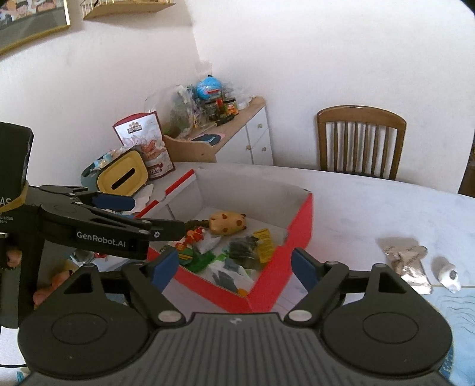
If the photo were rotated 180 degrees, would the foil packet at (404, 260) be to the left or right of the plush animal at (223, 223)?
left
Suppose the plush animal leans over sideways onto the foil packet at (404, 260). Which side of the plush animal should be propped, right or left, camera's view?
right
If this photo were converted to a disparity image with closer points shown lighter, which would be darker, the plush animal or the foil packet at (404, 260)?
the plush animal
Would the foil packet at (404, 260) need a longer hook than the plush animal to pull it in to the camera?
no
